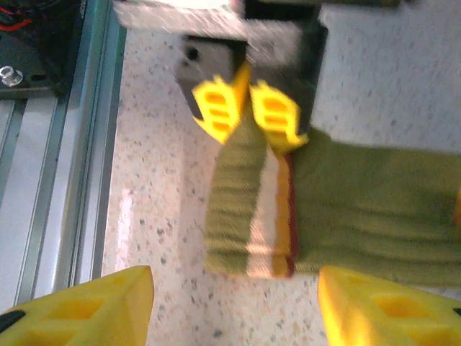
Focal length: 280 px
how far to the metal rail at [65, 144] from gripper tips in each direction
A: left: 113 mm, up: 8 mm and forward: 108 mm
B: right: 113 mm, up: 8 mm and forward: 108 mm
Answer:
A: left: 113 mm, up: 8 mm and forward: 108 mm
